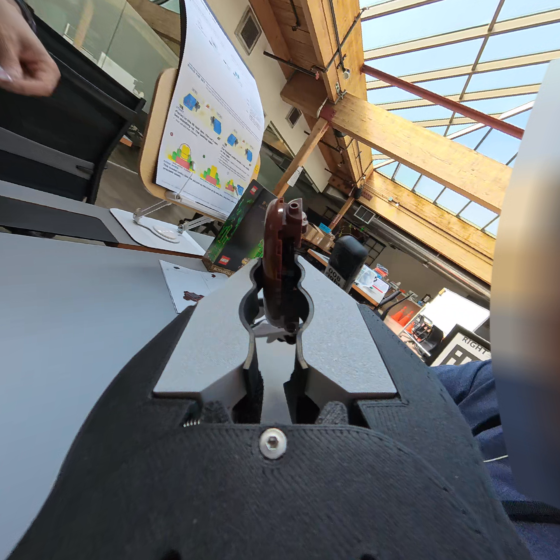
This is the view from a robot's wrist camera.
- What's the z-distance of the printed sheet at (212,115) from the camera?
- 51.7 cm
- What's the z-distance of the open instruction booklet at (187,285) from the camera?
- 50.8 cm
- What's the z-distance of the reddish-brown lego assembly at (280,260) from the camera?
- 11.8 cm
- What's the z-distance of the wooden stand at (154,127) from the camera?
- 43.0 cm
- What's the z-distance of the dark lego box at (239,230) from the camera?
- 60.0 cm
